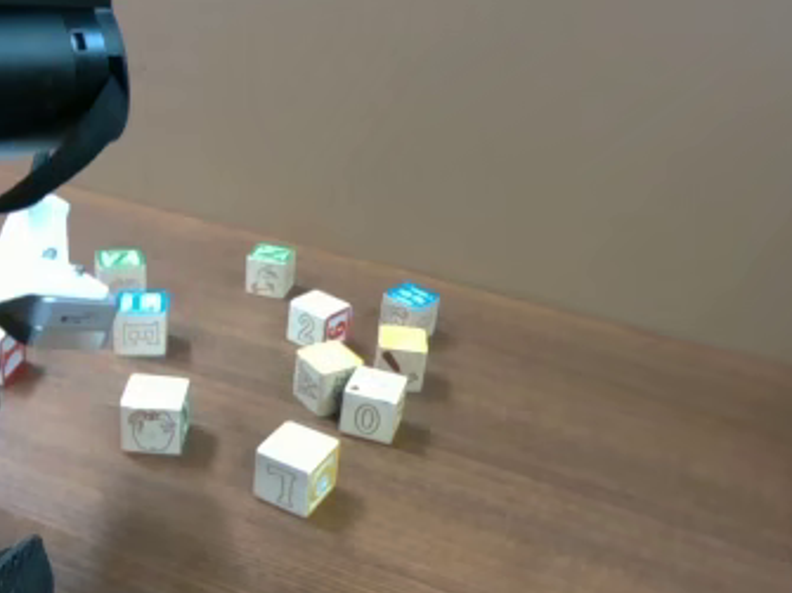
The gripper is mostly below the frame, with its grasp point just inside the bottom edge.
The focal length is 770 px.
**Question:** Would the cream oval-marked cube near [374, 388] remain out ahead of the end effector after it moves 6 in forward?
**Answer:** Yes.

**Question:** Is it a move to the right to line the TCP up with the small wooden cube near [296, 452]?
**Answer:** No.

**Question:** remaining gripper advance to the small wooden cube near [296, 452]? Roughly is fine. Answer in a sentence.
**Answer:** Looking down the gripper's axis, the fingertips are behind the small wooden cube near [296, 452] by 23 cm.

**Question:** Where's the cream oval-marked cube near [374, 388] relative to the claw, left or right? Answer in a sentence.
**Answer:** Horizontally, the cream oval-marked cube near [374, 388] is offset from the gripper to the left.

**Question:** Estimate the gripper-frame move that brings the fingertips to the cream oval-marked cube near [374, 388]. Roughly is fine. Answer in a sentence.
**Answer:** The hand-frame displacement from the fingertips to the cream oval-marked cube near [374, 388] is 3 cm to the left, 15 cm down and 29 cm forward.

